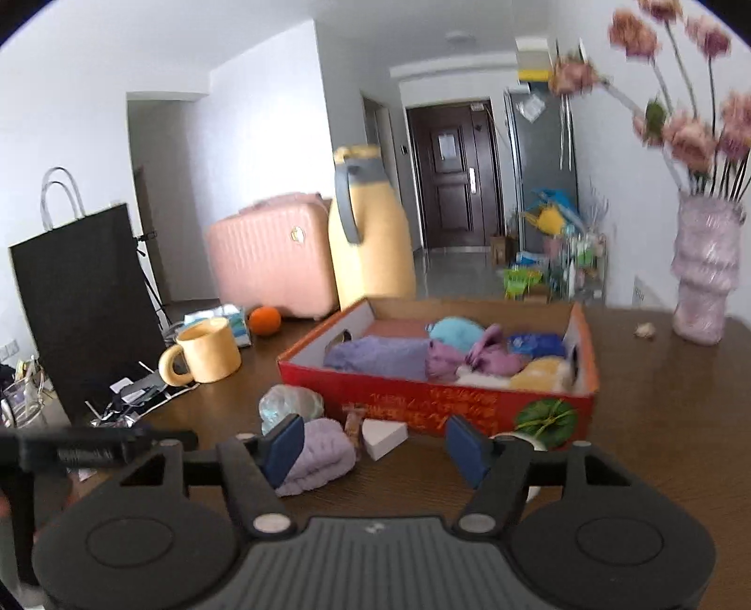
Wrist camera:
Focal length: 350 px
the jug est. width (centimeters): 13.1
the mug near x=207, y=350 to the jug near x=371, y=235 straight line (centimeters): 31.0
more remote of the box and the jug: jug
